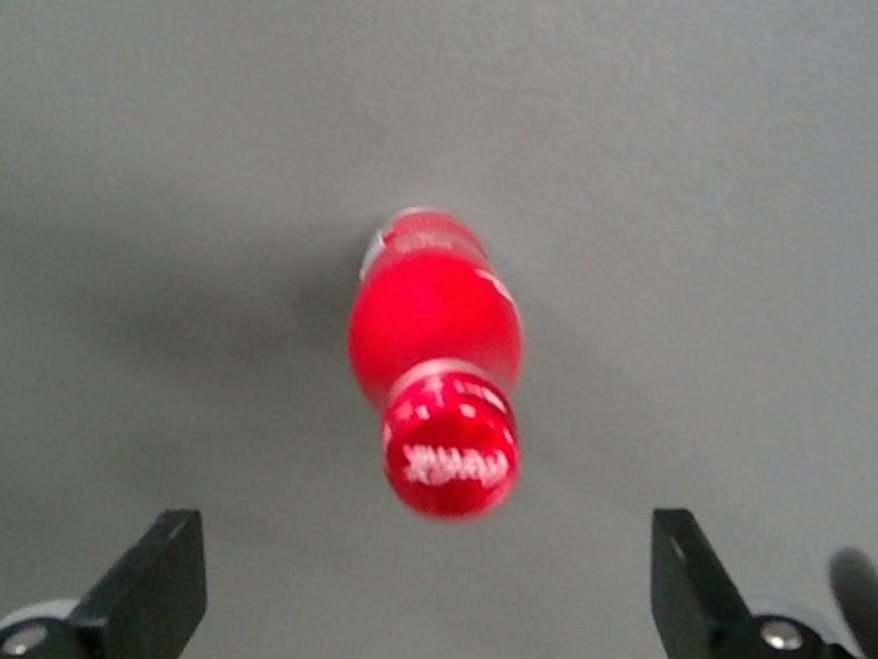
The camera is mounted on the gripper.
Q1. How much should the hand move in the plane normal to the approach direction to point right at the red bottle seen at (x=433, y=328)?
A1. Right 0.1 cm, up 2.9 cm

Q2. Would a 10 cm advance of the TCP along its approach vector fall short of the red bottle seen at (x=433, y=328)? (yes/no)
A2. No

